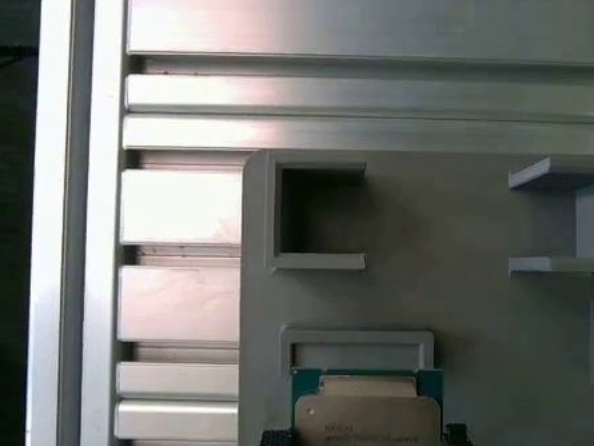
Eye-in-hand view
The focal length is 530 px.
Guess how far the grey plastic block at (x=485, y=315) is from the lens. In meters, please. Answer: 0.206m
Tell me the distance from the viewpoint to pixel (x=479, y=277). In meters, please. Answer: 0.207m
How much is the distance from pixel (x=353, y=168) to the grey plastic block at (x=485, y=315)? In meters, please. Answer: 0.083m
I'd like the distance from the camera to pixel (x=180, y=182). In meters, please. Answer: 0.225m
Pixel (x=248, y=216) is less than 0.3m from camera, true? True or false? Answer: true
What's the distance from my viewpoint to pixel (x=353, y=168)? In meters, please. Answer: 0.179m
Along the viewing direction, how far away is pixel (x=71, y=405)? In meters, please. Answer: 0.223m
